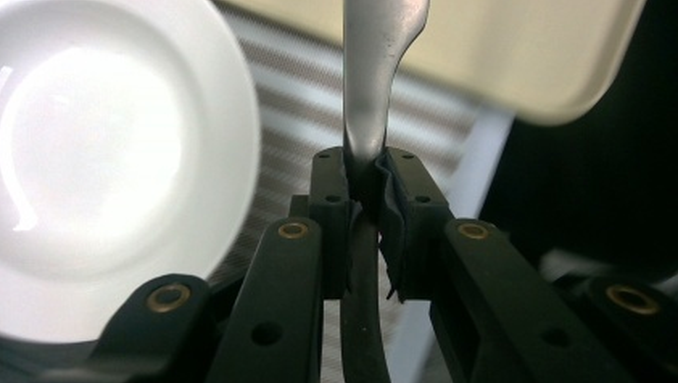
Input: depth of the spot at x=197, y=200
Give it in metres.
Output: 0.197 m
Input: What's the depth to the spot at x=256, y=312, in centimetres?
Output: 5.5 cm
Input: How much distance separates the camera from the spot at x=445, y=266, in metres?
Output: 0.072 m
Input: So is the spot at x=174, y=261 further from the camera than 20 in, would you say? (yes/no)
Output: no
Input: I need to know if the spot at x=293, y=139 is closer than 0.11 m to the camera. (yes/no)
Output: no
